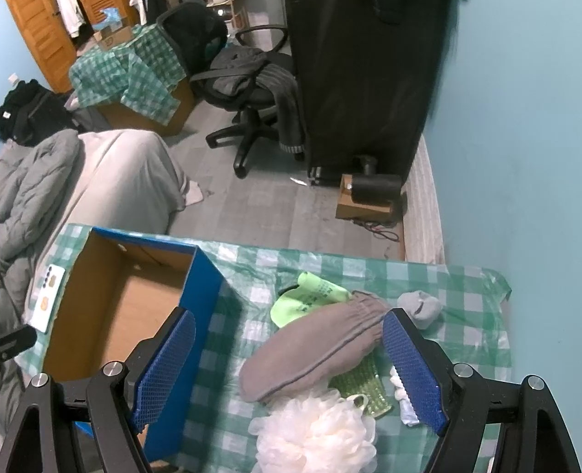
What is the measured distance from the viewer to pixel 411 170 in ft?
3.711

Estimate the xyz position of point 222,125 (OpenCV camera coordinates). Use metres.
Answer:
(-0.451, -0.735, 1.738)

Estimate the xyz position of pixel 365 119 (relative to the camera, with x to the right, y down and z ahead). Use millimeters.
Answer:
(282, -440, 973)

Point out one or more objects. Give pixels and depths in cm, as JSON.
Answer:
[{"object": "white bath pouf", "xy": [315, 450], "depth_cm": 22.1}, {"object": "lime green sock", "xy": [306, 302], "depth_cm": 37.5}, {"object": "grey sock", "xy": [420, 304], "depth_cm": 34.5}, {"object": "green checked tablecloth", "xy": [462, 309], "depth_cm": 37.7}, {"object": "grey-brown mitt", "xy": [315, 349], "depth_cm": 30.8}, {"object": "green scrubber", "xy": [361, 383], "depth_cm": 33.4}]

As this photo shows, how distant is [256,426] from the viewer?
0.879 ft

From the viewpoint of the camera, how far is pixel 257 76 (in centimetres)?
111.7

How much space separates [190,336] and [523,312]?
468mm

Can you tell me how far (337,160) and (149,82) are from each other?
1144 millimetres

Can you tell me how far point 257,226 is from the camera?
1.326 meters

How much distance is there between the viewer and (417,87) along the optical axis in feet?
2.607

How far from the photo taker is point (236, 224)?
4.410 feet

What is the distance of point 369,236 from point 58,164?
1.424 metres

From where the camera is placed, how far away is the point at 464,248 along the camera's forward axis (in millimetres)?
588

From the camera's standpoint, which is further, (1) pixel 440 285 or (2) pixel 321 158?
(2) pixel 321 158

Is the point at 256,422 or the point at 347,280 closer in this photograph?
the point at 256,422

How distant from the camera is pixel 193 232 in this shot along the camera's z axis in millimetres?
1347

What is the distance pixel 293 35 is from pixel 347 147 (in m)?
0.529

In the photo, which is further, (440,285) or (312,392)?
(440,285)
